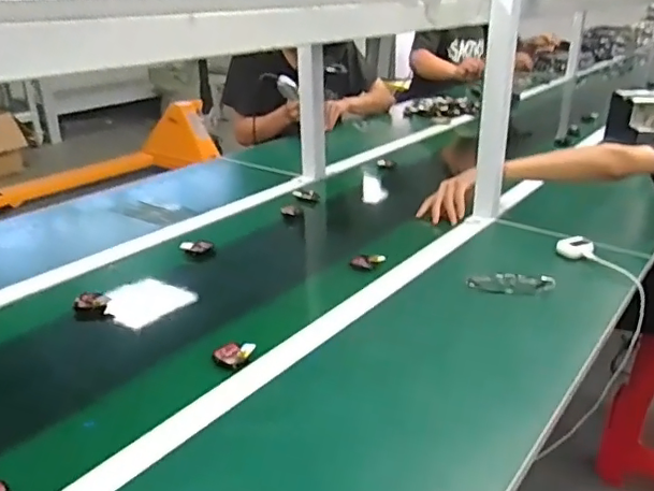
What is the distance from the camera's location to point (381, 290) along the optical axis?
0.879m

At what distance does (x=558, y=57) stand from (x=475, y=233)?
182.5 cm

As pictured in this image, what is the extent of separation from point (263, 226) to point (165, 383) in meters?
0.454

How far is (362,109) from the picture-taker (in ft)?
5.977

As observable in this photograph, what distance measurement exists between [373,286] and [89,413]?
0.402 m

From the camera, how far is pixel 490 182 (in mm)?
1095

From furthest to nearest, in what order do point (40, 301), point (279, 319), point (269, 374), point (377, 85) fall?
point (377, 85) > point (40, 301) > point (279, 319) > point (269, 374)

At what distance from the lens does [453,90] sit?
6.731 ft

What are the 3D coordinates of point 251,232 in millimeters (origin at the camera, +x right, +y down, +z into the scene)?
(-132, -23, 1089)

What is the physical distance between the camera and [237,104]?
1.750 m

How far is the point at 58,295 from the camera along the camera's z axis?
93.2cm

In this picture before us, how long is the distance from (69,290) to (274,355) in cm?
38.8

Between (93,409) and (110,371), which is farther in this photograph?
(110,371)

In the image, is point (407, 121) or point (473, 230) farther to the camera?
point (407, 121)

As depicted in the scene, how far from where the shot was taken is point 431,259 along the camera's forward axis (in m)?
0.967

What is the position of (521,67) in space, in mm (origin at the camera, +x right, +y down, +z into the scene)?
(762, -696, 2315)

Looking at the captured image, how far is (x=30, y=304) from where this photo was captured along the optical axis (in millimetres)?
902

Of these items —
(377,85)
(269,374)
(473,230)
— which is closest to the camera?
(269,374)

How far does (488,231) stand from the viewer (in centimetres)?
104.8

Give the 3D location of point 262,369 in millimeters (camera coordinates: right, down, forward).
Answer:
(-75, 147, 715)

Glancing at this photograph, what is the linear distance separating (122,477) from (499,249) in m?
0.686

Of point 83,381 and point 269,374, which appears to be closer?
point 269,374

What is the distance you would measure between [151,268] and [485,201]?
23.72 inches
